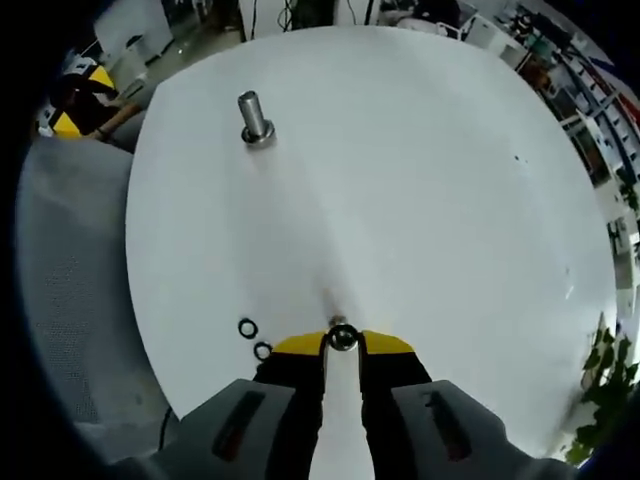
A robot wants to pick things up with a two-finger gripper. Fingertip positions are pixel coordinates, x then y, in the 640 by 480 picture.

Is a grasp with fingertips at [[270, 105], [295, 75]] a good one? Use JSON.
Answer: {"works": false, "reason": "misses"}

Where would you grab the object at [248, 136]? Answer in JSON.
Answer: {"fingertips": [[236, 125], [272, 112]]}

